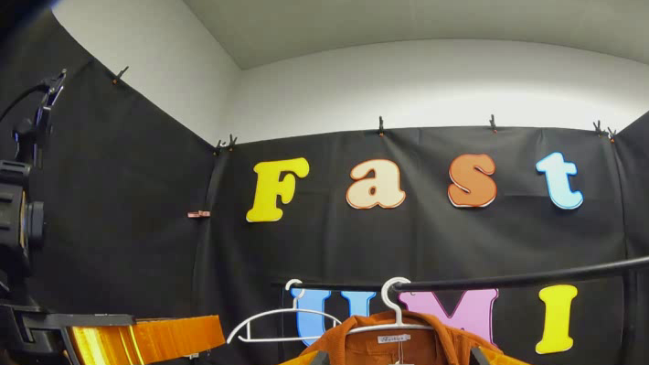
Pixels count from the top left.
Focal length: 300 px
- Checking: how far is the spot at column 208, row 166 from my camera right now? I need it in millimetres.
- 1433 mm
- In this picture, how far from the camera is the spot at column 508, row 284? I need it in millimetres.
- 286 mm
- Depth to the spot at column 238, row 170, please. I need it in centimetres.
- 141 cm
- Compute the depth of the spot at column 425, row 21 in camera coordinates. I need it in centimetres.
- 193 cm
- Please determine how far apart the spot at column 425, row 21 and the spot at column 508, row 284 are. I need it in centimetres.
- 237 cm
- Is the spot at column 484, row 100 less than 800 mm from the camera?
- no
